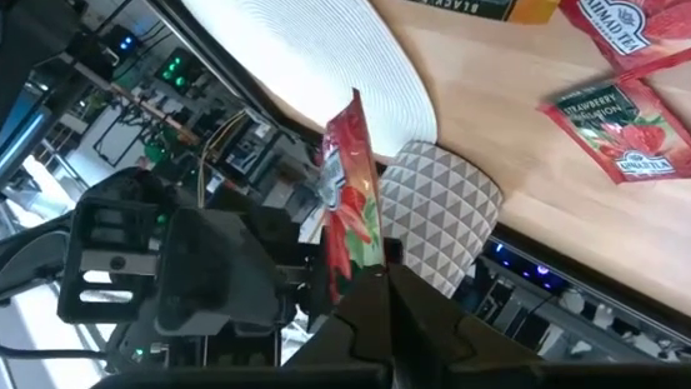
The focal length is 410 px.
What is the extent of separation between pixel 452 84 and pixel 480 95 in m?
0.02

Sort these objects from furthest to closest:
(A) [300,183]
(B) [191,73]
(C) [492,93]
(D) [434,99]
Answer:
(A) [300,183], (B) [191,73], (D) [434,99], (C) [492,93]

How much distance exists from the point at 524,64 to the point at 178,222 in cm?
20.4

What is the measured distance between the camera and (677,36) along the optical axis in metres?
0.16

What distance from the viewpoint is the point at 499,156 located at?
0.35m

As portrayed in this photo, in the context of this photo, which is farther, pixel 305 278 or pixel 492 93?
pixel 492 93

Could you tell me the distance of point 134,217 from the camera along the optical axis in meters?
0.19

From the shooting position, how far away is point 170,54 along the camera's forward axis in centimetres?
475.2

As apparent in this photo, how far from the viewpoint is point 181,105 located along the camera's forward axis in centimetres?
487.8

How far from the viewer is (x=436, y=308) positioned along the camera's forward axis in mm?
76

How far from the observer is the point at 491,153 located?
353mm

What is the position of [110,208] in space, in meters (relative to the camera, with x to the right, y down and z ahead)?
(-0.110, 0.006, 0.188)

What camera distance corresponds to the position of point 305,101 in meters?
0.55

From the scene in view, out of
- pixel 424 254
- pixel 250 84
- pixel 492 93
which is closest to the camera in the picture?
pixel 492 93

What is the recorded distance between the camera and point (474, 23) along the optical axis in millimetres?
230

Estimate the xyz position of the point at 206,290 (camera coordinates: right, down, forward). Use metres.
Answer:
(-0.061, 0.043, 0.178)

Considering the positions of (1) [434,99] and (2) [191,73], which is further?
(2) [191,73]

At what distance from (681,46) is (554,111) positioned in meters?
0.09

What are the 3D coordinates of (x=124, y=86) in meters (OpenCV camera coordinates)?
(-2.582, -1.253, 4.719)

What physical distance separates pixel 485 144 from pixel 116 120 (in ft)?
18.44

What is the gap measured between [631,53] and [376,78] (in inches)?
8.37

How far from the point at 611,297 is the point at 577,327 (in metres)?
2.43

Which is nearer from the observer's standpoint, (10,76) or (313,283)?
(313,283)
